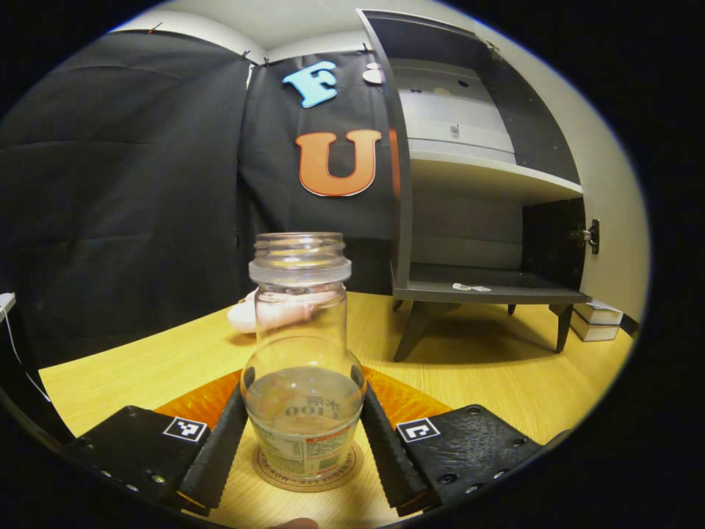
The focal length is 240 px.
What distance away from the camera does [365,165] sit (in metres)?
0.690

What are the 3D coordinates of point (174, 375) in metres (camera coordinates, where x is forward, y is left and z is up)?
(0.200, 0.216, -0.161)

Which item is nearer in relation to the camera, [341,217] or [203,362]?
[203,362]

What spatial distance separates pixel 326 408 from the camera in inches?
3.14

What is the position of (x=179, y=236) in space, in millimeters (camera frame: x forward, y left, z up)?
(583, 533, 106)

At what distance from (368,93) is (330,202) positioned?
0.543 m

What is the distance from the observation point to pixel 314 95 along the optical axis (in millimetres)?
703

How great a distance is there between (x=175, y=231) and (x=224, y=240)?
0.184 metres

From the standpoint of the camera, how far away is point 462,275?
0.380 m

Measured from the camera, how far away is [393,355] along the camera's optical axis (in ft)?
1.067

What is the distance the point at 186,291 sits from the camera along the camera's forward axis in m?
0.619

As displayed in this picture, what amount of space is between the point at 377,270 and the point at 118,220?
0.809 metres

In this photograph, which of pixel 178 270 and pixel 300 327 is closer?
pixel 300 327

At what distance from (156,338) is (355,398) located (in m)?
0.380

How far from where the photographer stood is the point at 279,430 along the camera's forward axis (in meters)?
0.074

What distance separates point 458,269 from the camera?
451 millimetres

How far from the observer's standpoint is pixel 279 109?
71.7cm

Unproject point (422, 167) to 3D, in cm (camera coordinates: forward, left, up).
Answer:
(28.1, -9.9, 14.5)

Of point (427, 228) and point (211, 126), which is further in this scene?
point (211, 126)

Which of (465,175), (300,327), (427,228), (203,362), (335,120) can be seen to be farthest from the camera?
(335,120)

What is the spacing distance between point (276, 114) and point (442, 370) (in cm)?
103.5

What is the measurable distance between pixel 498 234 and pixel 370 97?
0.706 metres

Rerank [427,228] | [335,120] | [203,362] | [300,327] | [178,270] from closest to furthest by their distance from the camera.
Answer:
[300,327], [203,362], [427,228], [178,270], [335,120]
